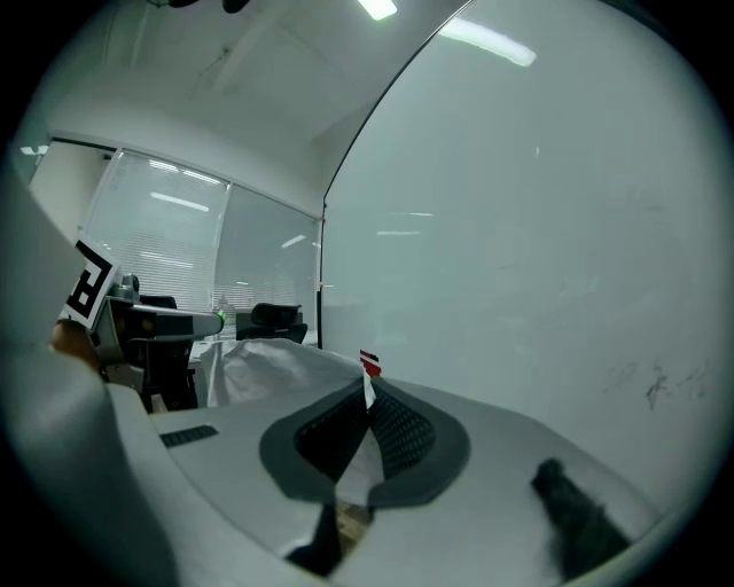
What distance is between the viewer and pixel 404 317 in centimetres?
29.5

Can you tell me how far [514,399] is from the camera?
12.8 cm

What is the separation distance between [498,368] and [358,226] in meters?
0.458

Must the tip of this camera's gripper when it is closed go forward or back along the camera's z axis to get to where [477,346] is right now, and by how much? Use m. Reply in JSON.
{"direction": "forward", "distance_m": 0.068}

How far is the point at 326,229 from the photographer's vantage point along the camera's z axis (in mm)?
845

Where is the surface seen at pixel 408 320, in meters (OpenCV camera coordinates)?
(0.066, 0.046, 0.283)

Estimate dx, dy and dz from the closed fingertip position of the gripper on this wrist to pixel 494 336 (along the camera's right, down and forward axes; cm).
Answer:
(14.0, -0.7, 5.1)

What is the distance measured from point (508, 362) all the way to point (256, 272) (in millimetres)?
2139

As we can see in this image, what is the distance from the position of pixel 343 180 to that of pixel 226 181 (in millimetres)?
1828

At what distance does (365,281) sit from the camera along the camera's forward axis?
423 millimetres

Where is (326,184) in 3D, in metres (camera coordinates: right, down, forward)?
(-0.662, -1.667, 2.353)

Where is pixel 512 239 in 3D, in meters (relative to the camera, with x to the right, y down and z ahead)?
(0.144, -0.055, 0.142)

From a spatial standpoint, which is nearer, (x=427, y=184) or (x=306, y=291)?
(x=427, y=184)

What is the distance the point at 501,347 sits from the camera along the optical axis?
15.0cm

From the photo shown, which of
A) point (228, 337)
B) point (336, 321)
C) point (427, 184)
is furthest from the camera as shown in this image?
point (228, 337)

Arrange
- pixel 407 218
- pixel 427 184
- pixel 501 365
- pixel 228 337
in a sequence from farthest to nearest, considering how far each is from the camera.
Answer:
1. pixel 228 337
2. pixel 407 218
3. pixel 427 184
4. pixel 501 365

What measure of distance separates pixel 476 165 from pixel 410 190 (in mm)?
133

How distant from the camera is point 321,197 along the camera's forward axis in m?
2.446

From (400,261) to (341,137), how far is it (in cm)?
297.7

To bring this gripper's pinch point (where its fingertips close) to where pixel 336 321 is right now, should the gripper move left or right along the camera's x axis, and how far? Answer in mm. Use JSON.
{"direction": "left", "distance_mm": 116}

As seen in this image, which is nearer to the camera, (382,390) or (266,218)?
(382,390)

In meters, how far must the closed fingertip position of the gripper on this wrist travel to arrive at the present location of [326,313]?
0.707

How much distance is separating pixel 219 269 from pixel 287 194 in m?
1.307

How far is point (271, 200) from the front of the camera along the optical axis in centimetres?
183.8

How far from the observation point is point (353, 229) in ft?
1.676

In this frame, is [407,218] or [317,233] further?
[317,233]

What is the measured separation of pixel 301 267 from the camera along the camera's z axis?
2.198 metres
